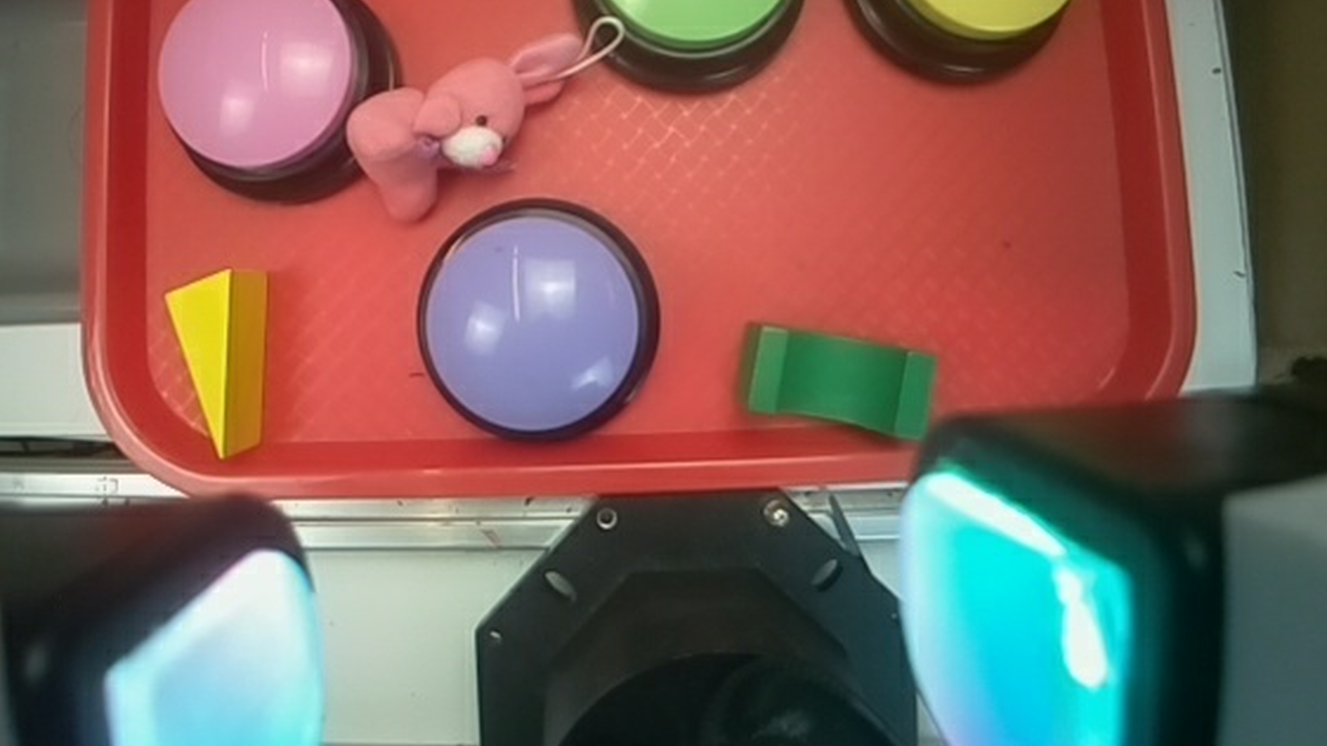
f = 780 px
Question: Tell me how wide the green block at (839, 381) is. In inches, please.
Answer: 1.2 in

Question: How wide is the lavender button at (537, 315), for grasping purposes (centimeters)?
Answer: 8.0 cm

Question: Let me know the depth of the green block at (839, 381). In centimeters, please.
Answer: 27.0 cm

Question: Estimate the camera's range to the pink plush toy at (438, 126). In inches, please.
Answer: 10.1 in

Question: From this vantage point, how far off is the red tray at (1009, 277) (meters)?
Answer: 0.291 m

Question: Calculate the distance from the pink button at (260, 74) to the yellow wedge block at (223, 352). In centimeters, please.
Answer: 9.7 cm

